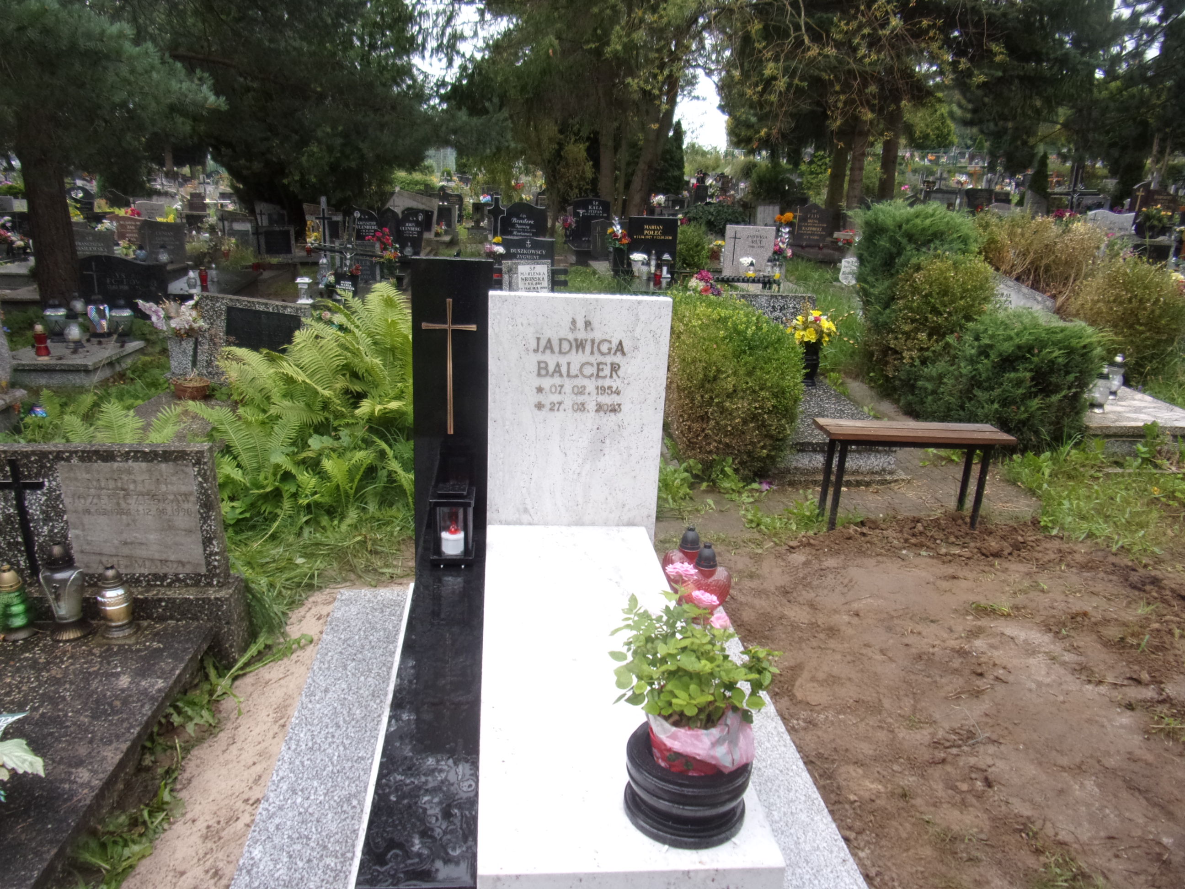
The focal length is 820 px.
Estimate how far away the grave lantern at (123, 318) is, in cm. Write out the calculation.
Edges: (116, 300), (129, 337)
True span ≈ 25.3 cm
Span in pixels = √((129 − 116)² + (337 − 300)²) = 39 px
Distance = focal length × true span ÷ span in pixels = 820 × 25.3 ÷ 39 = 531.9 cm
